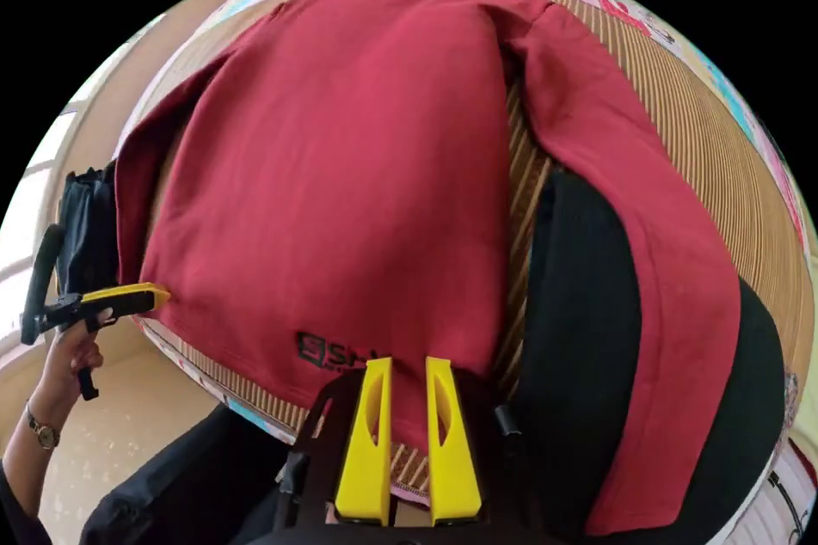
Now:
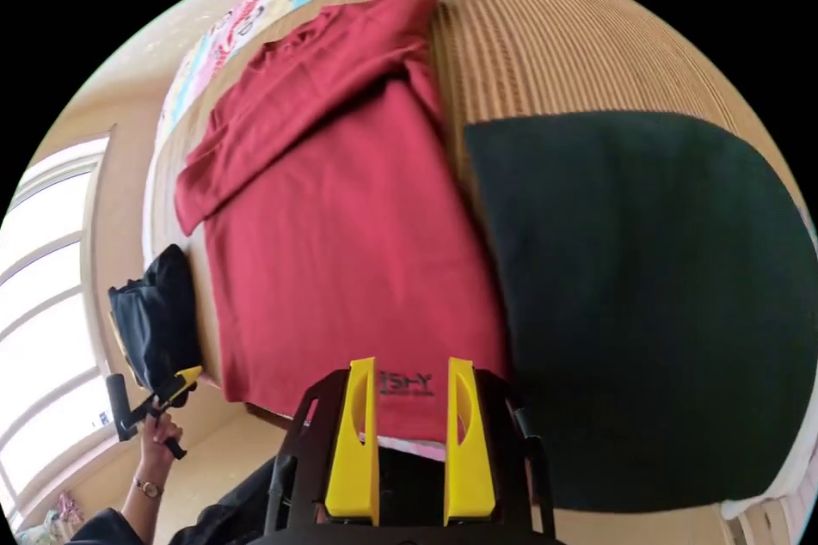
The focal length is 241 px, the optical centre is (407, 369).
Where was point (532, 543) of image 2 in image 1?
on the gripper
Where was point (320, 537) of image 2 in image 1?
on the gripper
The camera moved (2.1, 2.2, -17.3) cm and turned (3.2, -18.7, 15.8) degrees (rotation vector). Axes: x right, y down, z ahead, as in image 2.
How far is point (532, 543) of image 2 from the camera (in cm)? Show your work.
Match in image 1: it moves with the camera, so can't triangulate
Estimated depth ≈ 4.4 cm
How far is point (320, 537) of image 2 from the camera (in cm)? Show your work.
Match in image 1: it moves with the camera, so can't triangulate
Estimated depth ≈ 4.7 cm
